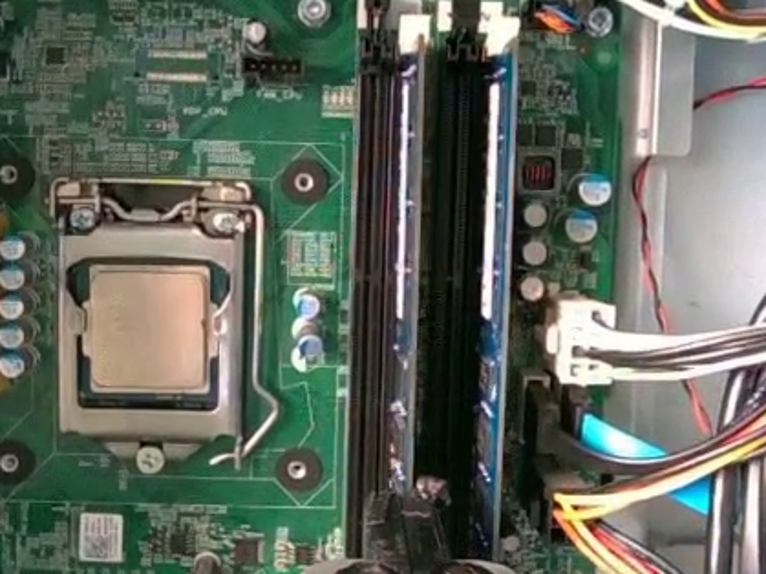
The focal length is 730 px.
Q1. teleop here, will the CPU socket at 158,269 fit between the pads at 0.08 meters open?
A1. yes

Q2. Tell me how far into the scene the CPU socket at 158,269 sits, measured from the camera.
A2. around 18.1 centimeters

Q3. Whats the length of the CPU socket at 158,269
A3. around 7.1 centimeters

